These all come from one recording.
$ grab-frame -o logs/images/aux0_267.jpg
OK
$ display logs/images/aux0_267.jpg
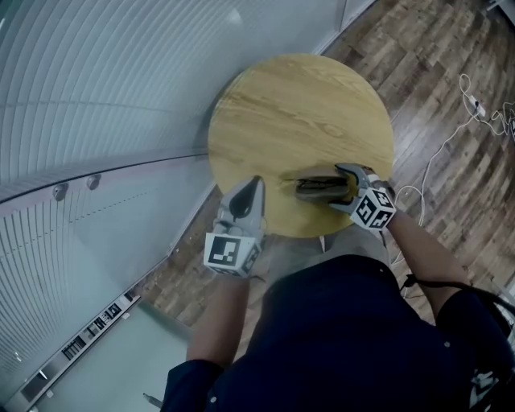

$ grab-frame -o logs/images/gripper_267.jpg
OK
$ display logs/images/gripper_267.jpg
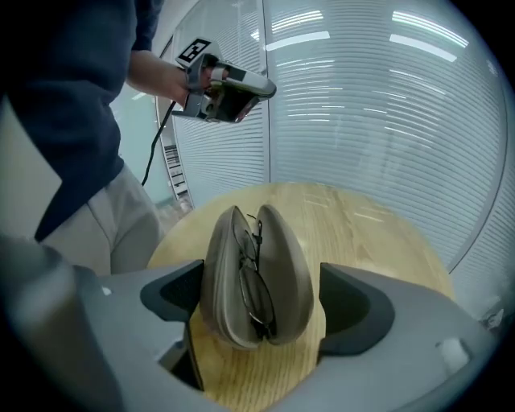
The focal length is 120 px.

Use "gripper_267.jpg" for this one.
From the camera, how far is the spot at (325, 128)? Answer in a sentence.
I'd estimate 36.8 centimeters.
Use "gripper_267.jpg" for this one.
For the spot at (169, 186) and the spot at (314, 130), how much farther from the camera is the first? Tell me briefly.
Something like 144.3 centimeters.
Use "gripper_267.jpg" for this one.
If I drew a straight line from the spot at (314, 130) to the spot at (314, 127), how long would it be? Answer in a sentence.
My estimate is 1.2 centimeters.
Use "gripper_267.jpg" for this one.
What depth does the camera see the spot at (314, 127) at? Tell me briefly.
Estimated at 38.7 centimeters.
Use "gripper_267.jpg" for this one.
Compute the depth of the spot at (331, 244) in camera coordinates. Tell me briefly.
About 19.0 centimeters.
